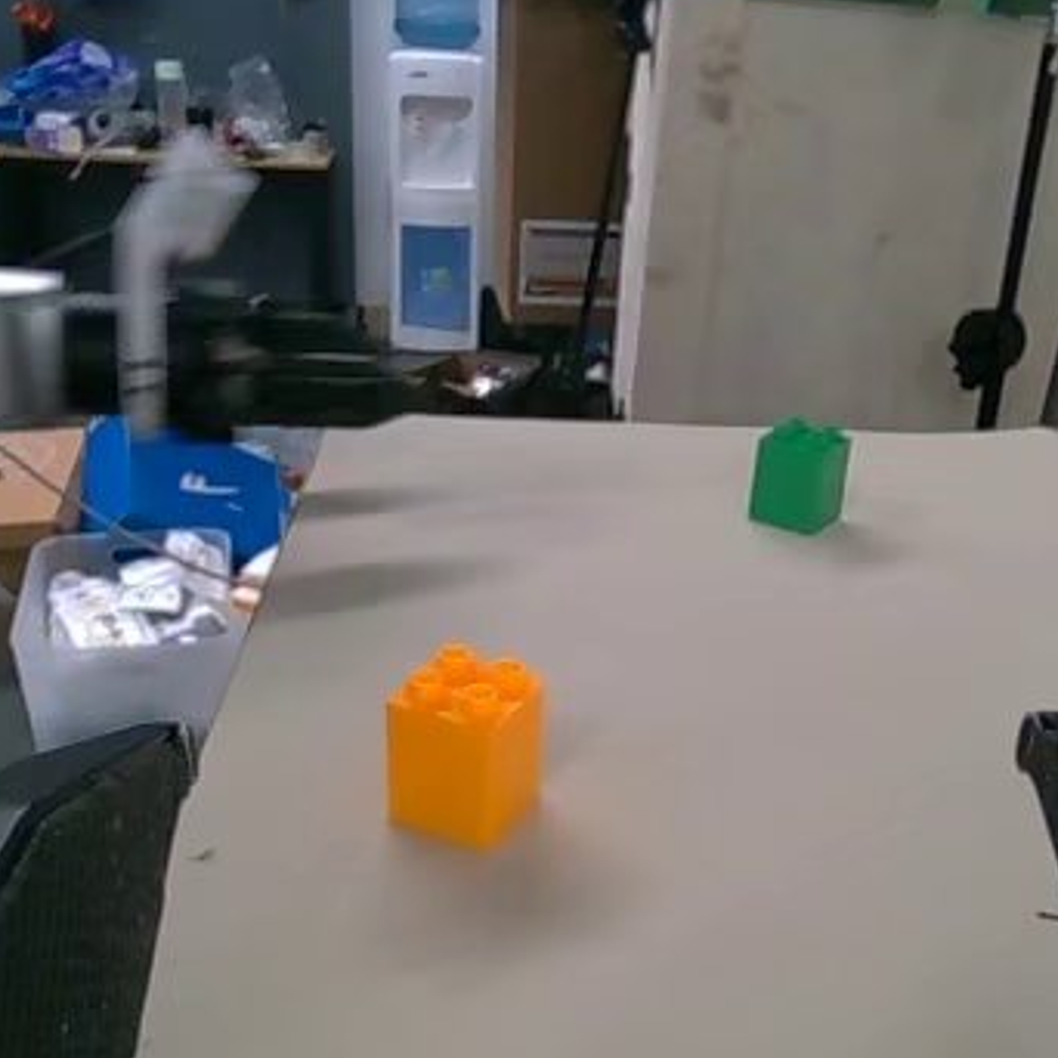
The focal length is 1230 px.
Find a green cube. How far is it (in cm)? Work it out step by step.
Pixel: (799, 462)
Edge pixels: (793, 529), (807, 424)
Size in the image = √((807 - 793)² + (529 - 424)²) = 106 px
True size ≈ 4.8 cm
Distance = focal length × true size / size in the image = 1230 × 4.8 / 106 = 55.7 cm
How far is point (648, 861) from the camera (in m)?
0.33
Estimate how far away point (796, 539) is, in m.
0.55
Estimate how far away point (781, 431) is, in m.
0.54
